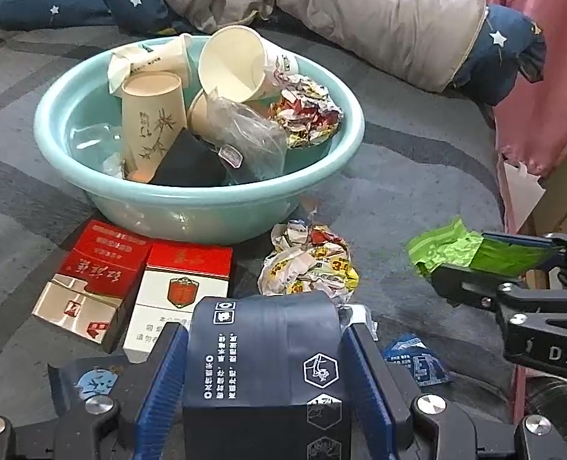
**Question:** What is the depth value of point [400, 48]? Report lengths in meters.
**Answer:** 0.559 meters

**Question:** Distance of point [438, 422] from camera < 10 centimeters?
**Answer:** yes

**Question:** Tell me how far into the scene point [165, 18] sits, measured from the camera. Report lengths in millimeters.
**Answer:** 581 millimeters

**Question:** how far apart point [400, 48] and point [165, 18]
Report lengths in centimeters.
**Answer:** 41.9 centimeters

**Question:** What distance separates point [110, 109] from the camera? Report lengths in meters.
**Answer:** 0.333 meters

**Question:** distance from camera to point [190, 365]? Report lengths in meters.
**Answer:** 0.114 meters

